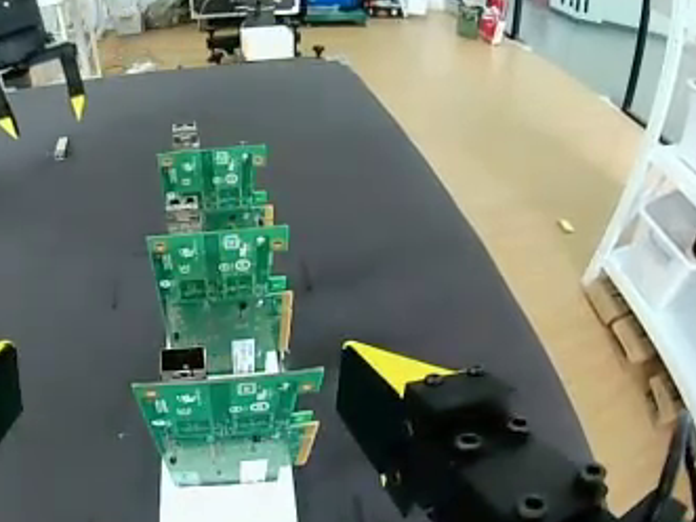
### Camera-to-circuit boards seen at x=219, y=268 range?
207 millimetres

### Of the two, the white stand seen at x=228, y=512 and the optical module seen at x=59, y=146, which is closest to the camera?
The white stand

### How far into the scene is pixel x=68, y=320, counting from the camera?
306 millimetres

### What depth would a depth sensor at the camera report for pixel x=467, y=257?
422 millimetres

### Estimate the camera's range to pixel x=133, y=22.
3143 millimetres

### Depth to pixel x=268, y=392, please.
150 millimetres

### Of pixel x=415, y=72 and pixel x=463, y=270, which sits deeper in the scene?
Pixel x=415, y=72

